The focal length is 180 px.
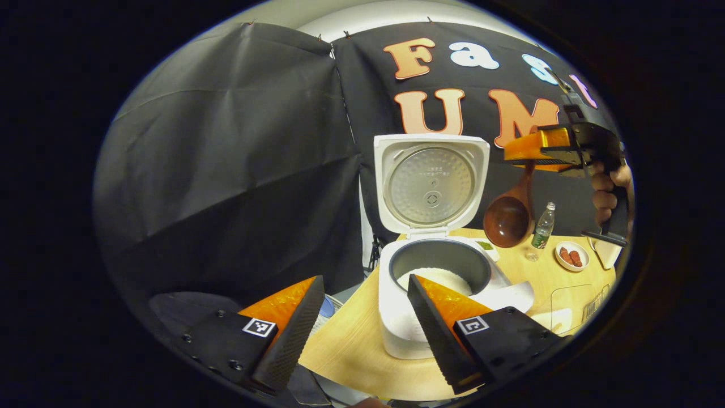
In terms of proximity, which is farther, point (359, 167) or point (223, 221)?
point (359, 167)

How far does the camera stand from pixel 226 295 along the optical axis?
1.435 ft

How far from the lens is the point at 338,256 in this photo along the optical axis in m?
1.015

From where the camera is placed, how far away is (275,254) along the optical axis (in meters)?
0.617

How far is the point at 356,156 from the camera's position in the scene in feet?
3.313

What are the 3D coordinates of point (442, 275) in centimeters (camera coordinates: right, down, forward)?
(21.1, 20.4, 41.4)

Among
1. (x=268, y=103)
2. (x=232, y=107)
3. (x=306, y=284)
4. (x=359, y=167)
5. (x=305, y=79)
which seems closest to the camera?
(x=306, y=284)

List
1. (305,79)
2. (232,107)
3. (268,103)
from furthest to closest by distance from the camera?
(305,79) → (268,103) → (232,107)

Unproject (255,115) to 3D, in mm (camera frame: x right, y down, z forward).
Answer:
(-360, -352, 461)

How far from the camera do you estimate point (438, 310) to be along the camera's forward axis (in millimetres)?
83

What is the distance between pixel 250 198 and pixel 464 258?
63.8cm

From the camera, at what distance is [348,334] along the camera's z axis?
0.306 m

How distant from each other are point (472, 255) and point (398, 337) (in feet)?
0.933

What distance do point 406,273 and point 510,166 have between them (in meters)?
0.670

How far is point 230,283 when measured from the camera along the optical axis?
17.95 inches

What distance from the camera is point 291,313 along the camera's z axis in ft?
0.266

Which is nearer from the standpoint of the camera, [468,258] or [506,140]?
[468,258]

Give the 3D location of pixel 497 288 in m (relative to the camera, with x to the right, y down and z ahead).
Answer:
(0.223, 0.153, 0.208)

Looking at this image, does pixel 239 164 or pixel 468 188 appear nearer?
pixel 468 188

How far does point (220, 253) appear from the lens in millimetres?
425

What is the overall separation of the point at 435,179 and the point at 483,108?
584 mm

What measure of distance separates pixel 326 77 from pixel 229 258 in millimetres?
1057

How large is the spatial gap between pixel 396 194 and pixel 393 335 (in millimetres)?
308
